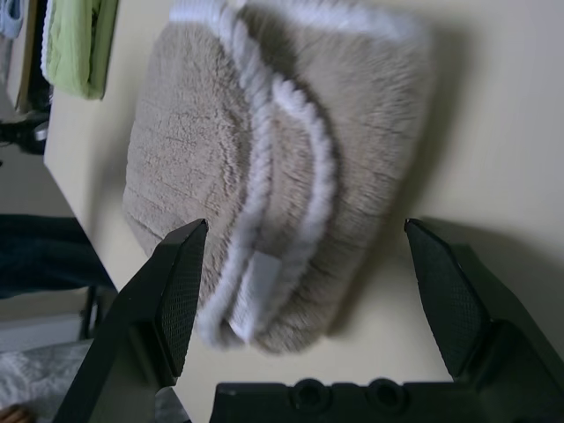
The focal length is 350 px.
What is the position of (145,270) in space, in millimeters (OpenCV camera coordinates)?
(-36, 16, 95)

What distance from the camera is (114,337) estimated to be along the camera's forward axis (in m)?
0.075

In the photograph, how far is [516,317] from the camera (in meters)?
0.076

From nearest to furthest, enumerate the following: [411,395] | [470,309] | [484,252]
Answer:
1. [411,395]
2. [470,309]
3. [484,252]

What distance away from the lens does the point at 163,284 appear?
89 millimetres

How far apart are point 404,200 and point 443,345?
5.9cm

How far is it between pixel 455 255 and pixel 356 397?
5.5 centimetres

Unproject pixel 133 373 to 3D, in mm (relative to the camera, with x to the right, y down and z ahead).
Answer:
(-33, 37, 78)

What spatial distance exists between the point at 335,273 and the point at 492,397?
0.070m

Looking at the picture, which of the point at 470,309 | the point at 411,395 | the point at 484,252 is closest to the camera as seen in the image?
the point at 411,395

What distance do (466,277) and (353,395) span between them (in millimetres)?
47

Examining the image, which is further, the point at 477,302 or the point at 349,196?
the point at 349,196

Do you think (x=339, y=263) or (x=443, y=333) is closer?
(x=443, y=333)

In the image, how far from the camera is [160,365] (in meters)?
0.088

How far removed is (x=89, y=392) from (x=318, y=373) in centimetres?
12.7

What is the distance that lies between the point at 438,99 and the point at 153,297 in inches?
4.71

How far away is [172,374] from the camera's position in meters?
0.092

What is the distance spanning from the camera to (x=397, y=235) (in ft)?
0.464

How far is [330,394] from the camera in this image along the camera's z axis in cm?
6.2

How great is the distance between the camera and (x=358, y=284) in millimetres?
154

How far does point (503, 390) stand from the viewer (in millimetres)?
78

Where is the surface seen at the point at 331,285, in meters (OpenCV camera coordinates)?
(0.023, 0.031, 0.146)
